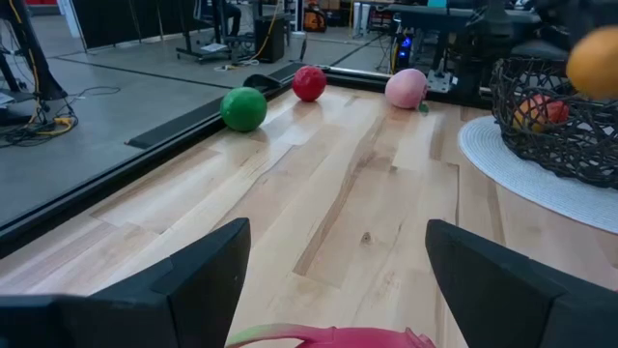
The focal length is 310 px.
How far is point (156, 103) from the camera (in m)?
2.601
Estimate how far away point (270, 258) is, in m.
0.292
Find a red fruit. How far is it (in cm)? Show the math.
Location: (310, 77)
Endpoints: (296, 95), (321, 70)
Size in pixels = √((321 - 296)² + (95 - 70)²) = 35 px
Actual size ≈ 6.8 cm
Depth = focal length · actual size / size in pixels = 310 · 6.8 / 35 = 60.2 cm
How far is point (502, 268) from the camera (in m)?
0.070
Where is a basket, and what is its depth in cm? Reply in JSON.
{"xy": [558, 127], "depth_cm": 40.0}
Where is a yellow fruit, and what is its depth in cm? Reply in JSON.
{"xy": [593, 59], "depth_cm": 35.6}
